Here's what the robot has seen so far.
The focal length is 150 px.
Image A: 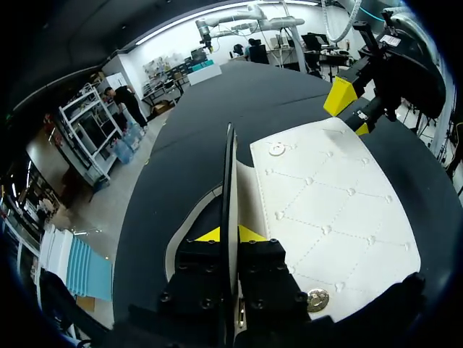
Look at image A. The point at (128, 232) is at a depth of 23 centimetres.
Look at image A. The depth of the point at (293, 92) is 43 centimetres.
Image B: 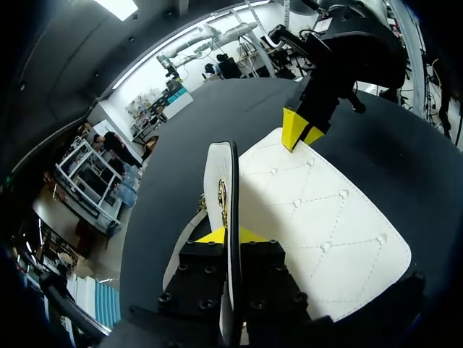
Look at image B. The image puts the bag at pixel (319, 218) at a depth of 10 centimetres.
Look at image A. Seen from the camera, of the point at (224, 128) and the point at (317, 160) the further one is the point at (224, 128).
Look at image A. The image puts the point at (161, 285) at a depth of 15 centimetres.
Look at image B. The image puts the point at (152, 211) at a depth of 33 centimetres.
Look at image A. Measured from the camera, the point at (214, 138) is 36 centimetres away.
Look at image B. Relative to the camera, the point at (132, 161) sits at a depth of 342 centimetres.
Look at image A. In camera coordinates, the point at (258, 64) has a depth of 106 centimetres.
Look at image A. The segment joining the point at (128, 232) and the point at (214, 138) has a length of 28 centimetres.
